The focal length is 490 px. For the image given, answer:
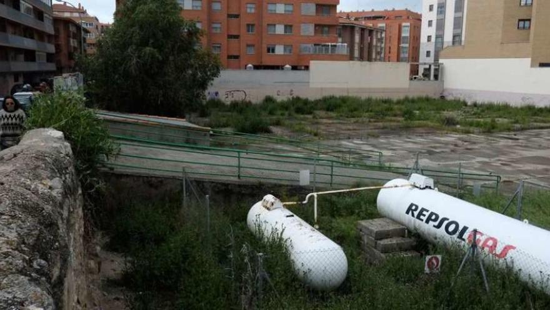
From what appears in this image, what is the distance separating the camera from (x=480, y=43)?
51.0 m

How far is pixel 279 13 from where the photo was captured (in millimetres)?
55719

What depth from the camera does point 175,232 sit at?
356 inches

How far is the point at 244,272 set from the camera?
729 cm

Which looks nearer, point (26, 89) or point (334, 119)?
point (26, 89)

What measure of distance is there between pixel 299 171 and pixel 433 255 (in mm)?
5943

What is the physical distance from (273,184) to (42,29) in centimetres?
5671

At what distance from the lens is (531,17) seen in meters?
48.4

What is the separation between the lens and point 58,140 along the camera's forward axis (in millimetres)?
6656

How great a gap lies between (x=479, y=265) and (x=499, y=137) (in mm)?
23902

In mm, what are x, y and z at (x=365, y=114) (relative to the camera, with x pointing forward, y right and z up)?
(38156, 7062, 3177)

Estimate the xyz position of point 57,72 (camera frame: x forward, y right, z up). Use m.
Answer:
(71.88, -31.99, 12.06)

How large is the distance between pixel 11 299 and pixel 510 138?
1173 inches

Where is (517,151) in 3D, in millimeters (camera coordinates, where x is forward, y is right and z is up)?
(24000, 11942, 184)

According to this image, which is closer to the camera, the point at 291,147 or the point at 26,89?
the point at 291,147

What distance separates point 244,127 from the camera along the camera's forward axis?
27484mm

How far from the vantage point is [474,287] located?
650cm

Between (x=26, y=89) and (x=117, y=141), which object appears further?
(x=26, y=89)

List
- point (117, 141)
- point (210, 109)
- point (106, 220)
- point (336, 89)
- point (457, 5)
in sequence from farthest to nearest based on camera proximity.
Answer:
point (457, 5) → point (336, 89) → point (210, 109) → point (117, 141) → point (106, 220)

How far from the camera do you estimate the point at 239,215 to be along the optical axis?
11.0 m

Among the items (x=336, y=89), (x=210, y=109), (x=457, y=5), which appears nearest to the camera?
(x=210, y=109)

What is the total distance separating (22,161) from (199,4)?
2020 inches

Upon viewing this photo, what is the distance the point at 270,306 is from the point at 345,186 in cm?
748
